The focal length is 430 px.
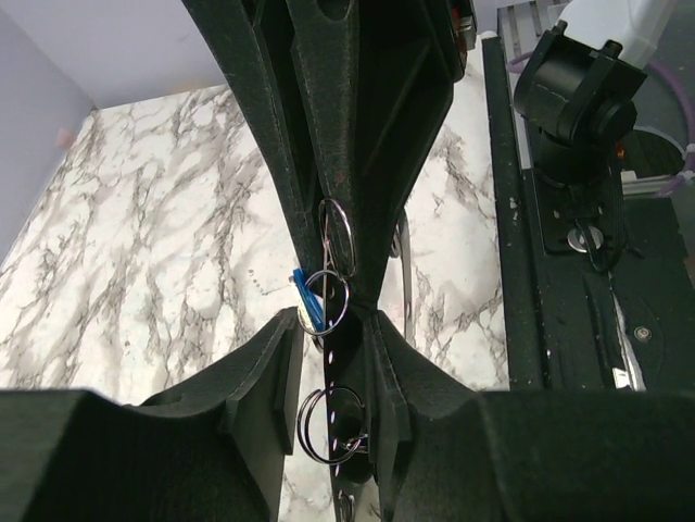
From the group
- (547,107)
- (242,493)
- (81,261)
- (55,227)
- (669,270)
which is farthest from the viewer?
(55,227)

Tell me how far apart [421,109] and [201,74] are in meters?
0.717

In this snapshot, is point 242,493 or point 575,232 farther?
point 575,232

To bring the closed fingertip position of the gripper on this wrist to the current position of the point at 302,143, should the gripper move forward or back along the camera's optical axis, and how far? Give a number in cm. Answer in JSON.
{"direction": "back", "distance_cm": 3.2}

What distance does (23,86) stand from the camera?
2.257ft

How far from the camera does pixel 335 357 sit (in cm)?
12.8

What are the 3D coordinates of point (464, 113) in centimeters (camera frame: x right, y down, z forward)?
(14.1, -19.0, 52.9)

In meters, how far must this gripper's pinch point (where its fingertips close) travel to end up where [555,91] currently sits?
0.297

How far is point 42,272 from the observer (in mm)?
599

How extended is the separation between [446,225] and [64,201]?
603 mm

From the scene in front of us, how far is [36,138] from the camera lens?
704 millimetres

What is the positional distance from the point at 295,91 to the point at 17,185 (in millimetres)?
768

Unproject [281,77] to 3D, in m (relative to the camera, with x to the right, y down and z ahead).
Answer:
(-0.018, -0.049, 0.110)

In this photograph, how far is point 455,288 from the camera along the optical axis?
1.364ft

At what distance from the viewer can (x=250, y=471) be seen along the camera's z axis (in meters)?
0.073

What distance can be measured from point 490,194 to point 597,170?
0.338 feet

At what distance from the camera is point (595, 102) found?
31.9 centimetres

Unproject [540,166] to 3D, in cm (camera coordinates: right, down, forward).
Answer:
(19.5, -10.2, 43.7)

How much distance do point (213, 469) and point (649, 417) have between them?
0.167ft

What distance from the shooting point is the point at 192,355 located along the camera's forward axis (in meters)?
0.459

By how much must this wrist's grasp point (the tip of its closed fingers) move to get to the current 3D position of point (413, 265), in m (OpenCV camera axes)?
(0.071, -0.019, 0.293)

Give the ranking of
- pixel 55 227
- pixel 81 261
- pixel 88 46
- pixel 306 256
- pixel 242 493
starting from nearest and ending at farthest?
pixel 242 493 < pixel 306 256 < pixel 81 261 < pixel 55 227 < pixel 88 46

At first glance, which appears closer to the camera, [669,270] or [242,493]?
[242,493]

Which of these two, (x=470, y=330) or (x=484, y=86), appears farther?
(x=484, y=86)

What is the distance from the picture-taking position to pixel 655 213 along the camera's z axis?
0.395m

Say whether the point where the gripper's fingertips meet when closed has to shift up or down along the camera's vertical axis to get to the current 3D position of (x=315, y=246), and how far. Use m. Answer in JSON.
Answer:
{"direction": "up", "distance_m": 0.025}

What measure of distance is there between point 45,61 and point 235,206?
0.492 metres
